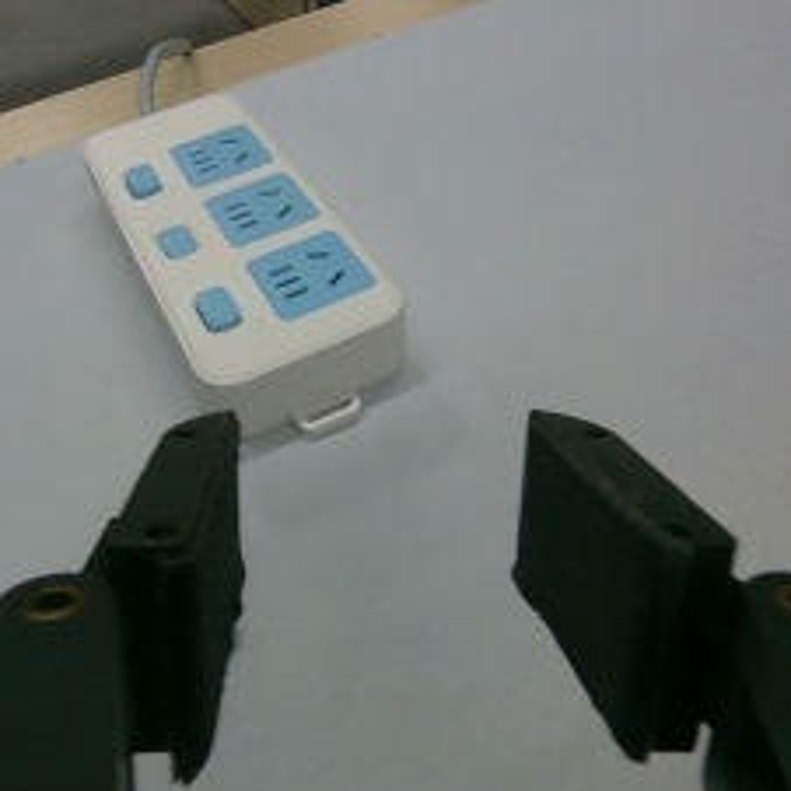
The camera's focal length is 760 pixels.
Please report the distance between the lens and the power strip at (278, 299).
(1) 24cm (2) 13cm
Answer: 1
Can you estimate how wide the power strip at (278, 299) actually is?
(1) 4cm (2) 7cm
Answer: 2
